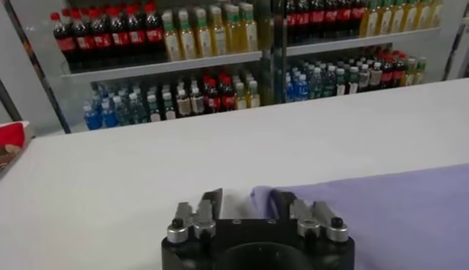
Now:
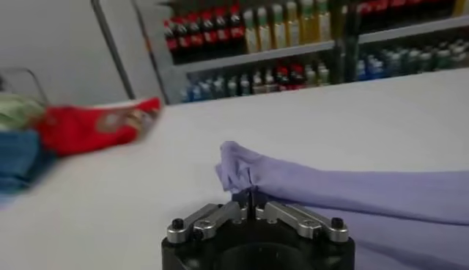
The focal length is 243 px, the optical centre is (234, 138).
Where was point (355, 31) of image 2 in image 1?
[283, 43]
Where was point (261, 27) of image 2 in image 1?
[184, 32]
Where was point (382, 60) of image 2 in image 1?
[305, 73]
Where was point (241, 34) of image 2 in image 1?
[159, 37]
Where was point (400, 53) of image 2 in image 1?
[320, 67]
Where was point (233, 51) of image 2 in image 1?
[151, 58]
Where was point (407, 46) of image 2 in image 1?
[325, 60]
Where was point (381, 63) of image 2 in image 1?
[305, 76]
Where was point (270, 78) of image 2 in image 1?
[196, 90]
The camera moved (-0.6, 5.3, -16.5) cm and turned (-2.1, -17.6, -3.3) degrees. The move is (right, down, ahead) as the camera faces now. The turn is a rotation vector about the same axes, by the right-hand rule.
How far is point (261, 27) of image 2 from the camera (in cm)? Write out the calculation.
Same point in image 1: (184, 32)
Lens distortion: small
Without the rotation = (184, 32) rotated by (2.1, 17.6, 3.3) degrees = (266, 22)
Shift in x = 266 - 261 = 5 px, too small to triangulate
Estimated depth ≈ 123.1 cm
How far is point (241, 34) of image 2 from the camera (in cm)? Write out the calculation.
Same point in image 1: (159, 37)
Lens distortion: small
Without the rotation = (159, 37) rotated by (2.1, 17.6, 3.3) degrees = (241, 29)
Shift in y = 29 - 34 = -5 px, too small to triangulate
Estimated depth ≈ 125.7 cm
